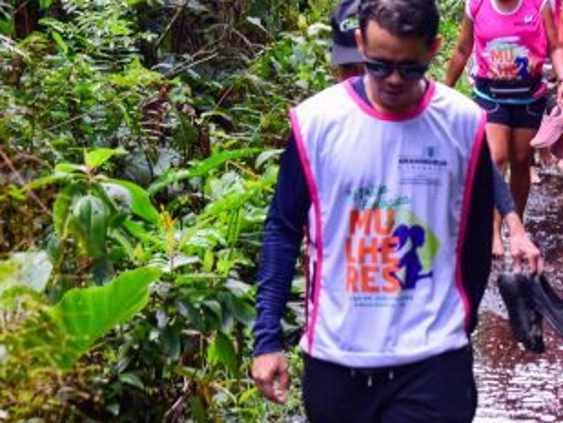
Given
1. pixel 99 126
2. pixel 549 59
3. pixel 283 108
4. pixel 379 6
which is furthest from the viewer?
pixel 549 59

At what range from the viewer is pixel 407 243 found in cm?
383

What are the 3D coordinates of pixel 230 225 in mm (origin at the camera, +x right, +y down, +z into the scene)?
(-196, 52, 5285)

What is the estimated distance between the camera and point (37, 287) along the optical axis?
4.00 meters

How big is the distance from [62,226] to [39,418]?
2.53 ft

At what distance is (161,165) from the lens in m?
5.79

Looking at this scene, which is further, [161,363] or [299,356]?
[299,356]

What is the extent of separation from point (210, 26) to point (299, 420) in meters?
2.73

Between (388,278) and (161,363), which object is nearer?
(388,278)

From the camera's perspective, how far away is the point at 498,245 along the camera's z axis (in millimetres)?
9300

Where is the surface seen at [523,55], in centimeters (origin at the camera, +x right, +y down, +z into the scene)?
(150, -96, 815)

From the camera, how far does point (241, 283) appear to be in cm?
497

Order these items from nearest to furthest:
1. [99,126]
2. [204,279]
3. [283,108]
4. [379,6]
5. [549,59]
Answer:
[379,6], [204,279], [99,126], [283,108], [549,59]

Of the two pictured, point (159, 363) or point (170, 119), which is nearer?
point (159, 363)

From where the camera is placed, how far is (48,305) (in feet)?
13.3

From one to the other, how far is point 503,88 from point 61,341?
4867mm

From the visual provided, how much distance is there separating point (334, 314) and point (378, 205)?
34 cm

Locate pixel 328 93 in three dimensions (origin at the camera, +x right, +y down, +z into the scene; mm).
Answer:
(139, -345, 3925)

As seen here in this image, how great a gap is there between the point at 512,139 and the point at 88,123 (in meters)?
3.45

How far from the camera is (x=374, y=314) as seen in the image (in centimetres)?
381

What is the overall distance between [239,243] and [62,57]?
1084mm

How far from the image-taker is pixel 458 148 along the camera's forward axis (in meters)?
3.88

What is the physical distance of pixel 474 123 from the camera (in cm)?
393
